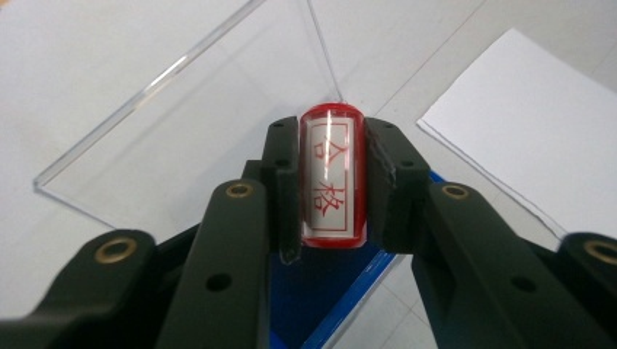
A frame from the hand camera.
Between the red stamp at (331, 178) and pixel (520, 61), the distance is 20.4 centimetres.
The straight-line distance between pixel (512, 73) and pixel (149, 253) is 25.1 centimetres.
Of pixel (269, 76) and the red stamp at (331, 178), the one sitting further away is pixel (269, 76).
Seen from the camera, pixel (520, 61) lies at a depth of 22.3 centimetres.
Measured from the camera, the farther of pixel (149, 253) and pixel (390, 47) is pixel (390, 47).
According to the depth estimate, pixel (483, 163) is 19.9 centimetres from the camera.
